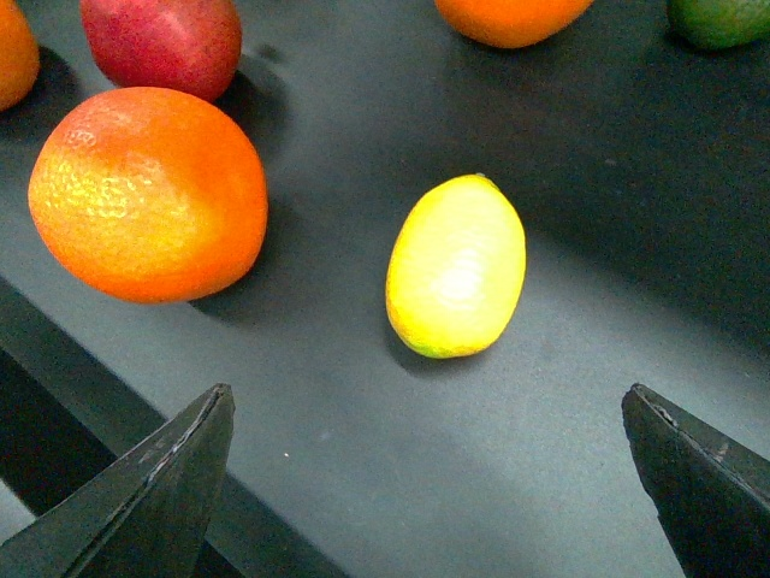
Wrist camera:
* **gripper advance to level with the red apple (cm):** 19
* **the lime offset left or right of the fingertips (cm; count right as positive):** 16
* **fingertips → the yellow lemon (cm):** 9
* **in-hand camera vertical offset from the tool axis to the red apple (cm; positive means up):** 6
